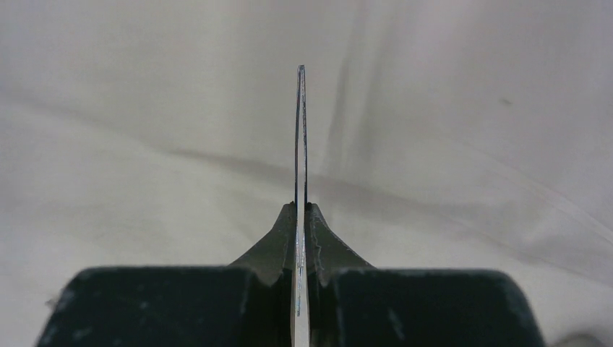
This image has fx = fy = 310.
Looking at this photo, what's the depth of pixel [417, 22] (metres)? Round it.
Roughly 0.15 m.

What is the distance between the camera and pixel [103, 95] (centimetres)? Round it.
Roughly 17 cm.

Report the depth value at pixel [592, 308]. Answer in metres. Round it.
Roughly 0.19 m.

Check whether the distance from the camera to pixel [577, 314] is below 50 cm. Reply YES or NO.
YES.

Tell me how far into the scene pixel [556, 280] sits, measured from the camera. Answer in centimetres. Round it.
Roughly 18 cm.

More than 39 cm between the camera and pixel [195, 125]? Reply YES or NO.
NO.

